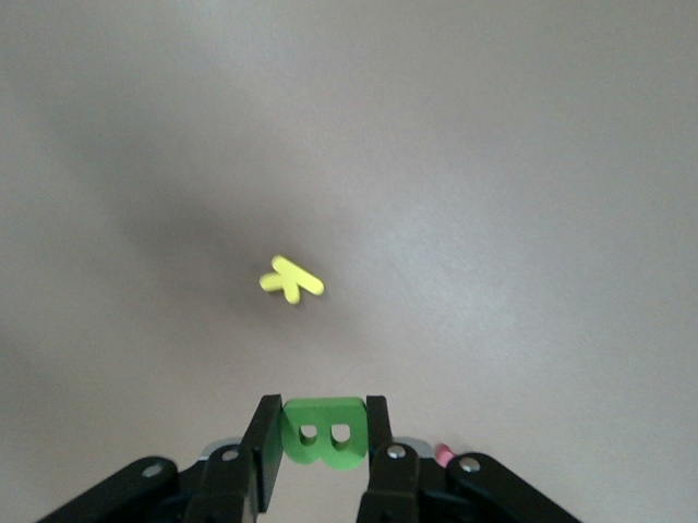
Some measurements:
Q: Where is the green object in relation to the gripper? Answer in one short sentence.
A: The green object is between the two black gripper jaws.
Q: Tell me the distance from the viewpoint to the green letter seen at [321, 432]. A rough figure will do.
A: about 142 mm
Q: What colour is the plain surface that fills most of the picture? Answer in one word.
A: Gray
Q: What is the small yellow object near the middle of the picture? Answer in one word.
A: Letter
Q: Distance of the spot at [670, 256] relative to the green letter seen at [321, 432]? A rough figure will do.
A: about 258 mm
